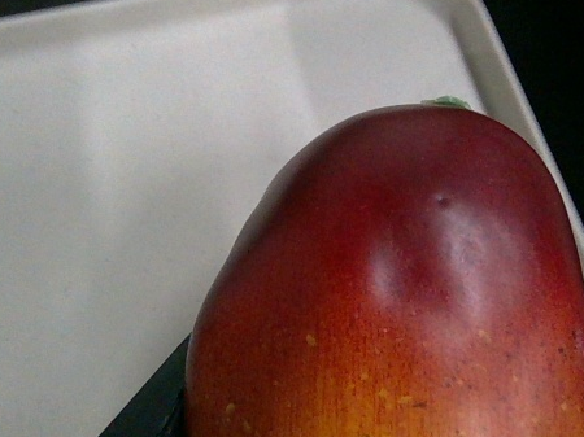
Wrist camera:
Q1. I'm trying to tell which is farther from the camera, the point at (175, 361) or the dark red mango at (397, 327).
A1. point at (175, 361)

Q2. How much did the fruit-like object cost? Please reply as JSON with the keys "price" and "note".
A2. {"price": null, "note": "The price can't be told from the photo."}

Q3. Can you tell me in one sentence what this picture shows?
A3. A close-up of a shiny, mango-like fruit, dark red fading to orange with small yellowish specks, in front of a white tray-like surface with a raised rim.

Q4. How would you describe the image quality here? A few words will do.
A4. Slightly soft and grainy

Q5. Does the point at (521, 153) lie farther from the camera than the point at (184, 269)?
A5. Nope

